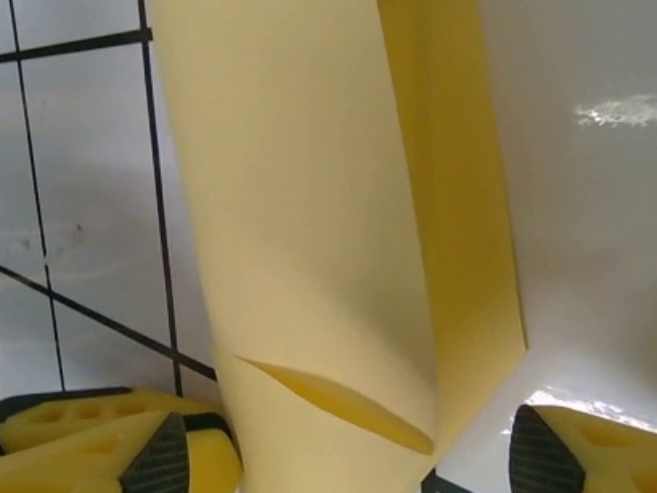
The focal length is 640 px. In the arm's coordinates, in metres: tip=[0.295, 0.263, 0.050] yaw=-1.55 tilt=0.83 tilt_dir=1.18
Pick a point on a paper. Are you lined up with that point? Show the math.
Paper: pixel (397, 132)
Where the gripper would land if lowered straight down: (479, 370)
Gap right in the image ≈ -0.016 m
Gap up in the image ≈ 0.043 m
Image right, in the arm's axes = (cos(yaw), sin(yaw)) = (cos(-1.55), sin(-1.55)) = (0.021, -1.000)
Image up, in the arm's axes = (-sin(yaw), cos(yaw)) = (1.000, 0.021)
Move = gap right × image right + gap up × image up = -0.016 × (0.021, -1.000) + 0.043 × (1.000, 0.021) = (0.043, 0.017) m
Goal = tip + move = (0.295, 0.263) + (0.043, 0.017) = (0.338, 0.280) m
Distance to move = √(0.043² + 0.017²) = 0.046 m
Lined up (within 0.02 m)? 0.046 ≥ 0.02, so no
